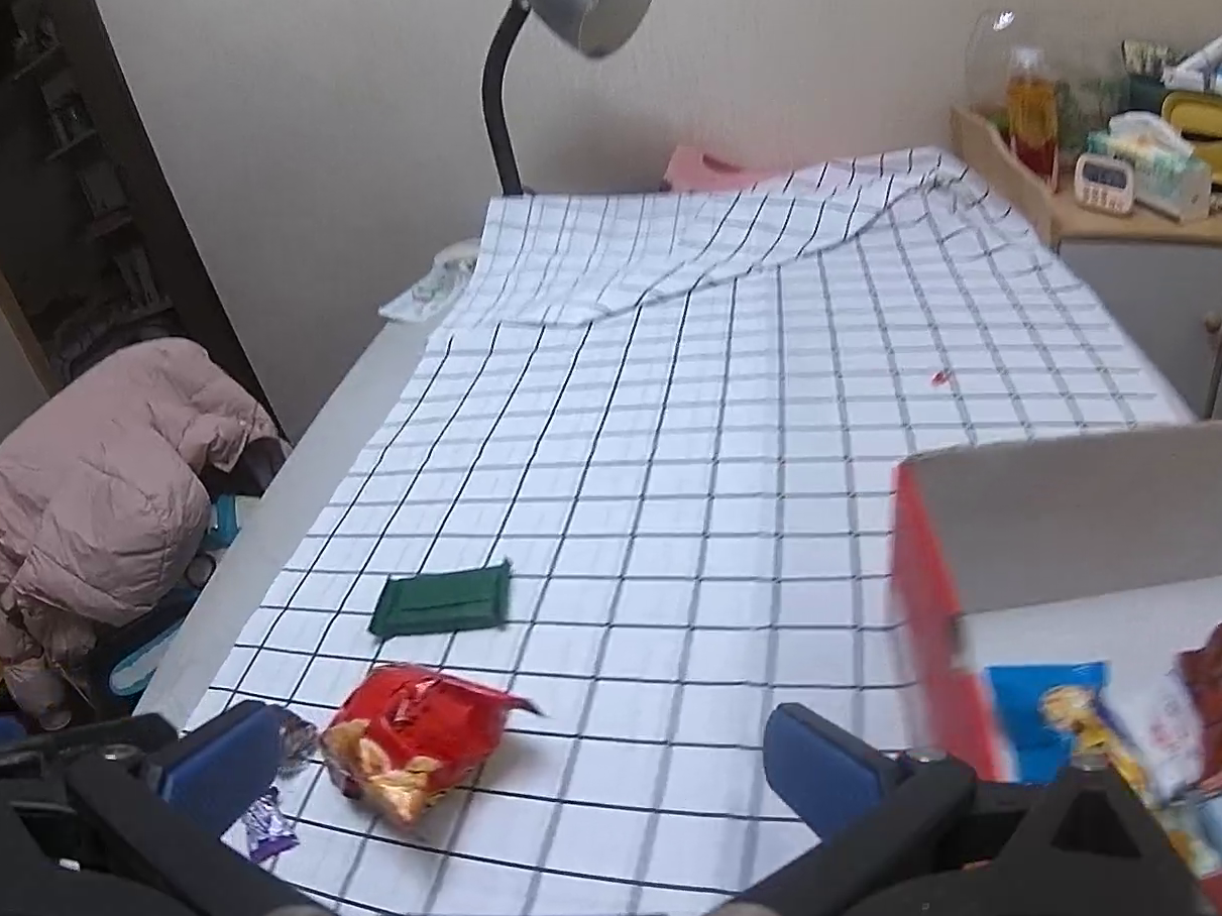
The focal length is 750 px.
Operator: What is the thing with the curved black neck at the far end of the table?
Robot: A lamp
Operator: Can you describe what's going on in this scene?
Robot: A gripper is held over a table covered with a checked cloth, where a few wrapped items lie near an open box with more packets inside. A lamp stands at the far end of the table. Around it are a puffy jacket on one side and a cabinet with assorted things on top on the other.
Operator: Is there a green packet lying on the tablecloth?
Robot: Yes, a dark green packet is lying on the tablecloth.
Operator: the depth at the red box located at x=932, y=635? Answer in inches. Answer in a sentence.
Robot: The depth at the red box located at x=932, y=635 is 11 in.
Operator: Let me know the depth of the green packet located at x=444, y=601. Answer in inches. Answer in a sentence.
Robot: The green packet located at x=444, y=601 lies at roughly 18 in from the camera.
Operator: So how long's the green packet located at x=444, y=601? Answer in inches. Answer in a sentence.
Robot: In real life, the green packet located at x=444, y=601 is about 4 in long.
